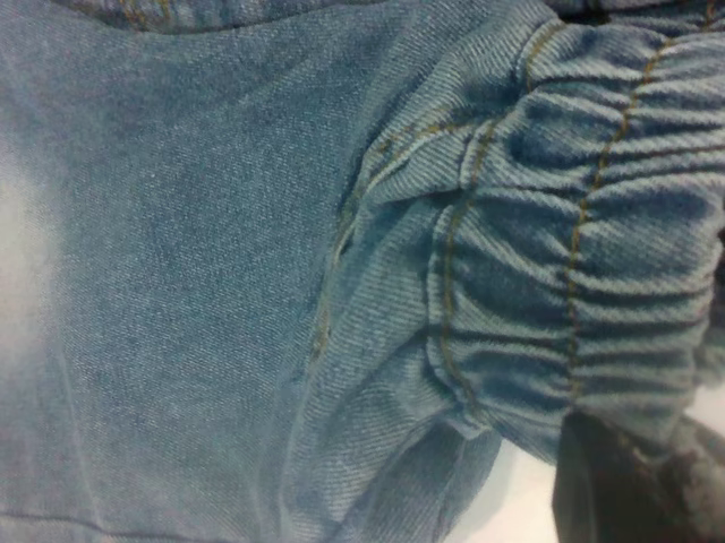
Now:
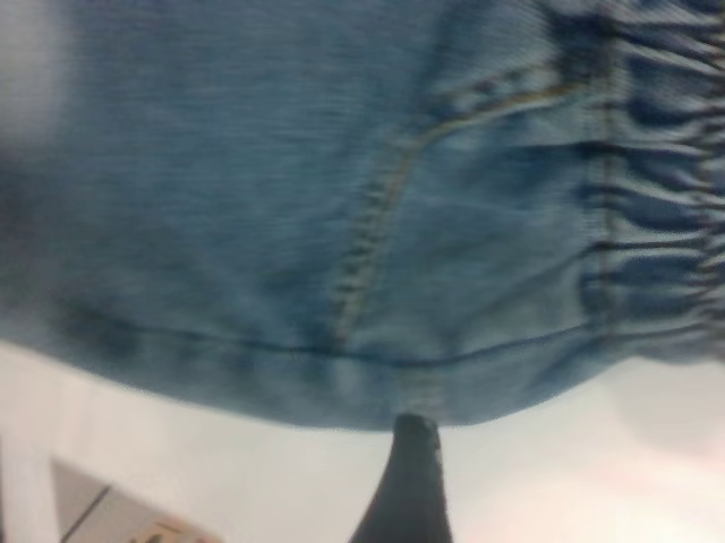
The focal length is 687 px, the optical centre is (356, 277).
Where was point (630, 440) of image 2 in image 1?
out of view
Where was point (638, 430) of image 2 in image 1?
out of view
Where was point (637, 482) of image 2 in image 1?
out of view
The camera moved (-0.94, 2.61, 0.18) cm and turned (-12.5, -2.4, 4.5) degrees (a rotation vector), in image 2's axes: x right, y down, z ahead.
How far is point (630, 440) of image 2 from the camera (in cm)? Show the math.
In image 1: out of view, so can't triangulate
Depth by eye ≈ 21.9 cm
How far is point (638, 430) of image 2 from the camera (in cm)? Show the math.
In image 1: out of view, so can't triangulate
Depth by eye ≈ 21.7 cm
